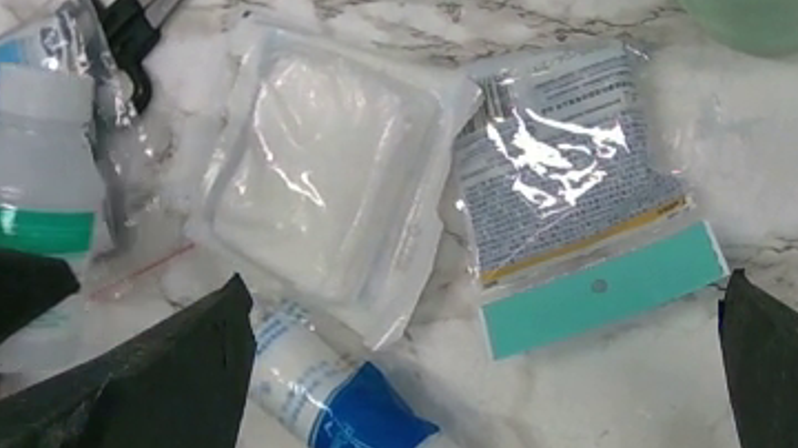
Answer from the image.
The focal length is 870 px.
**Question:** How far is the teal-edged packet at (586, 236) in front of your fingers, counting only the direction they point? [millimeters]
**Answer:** 85

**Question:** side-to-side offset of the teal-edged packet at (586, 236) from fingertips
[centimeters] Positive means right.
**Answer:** 2.7

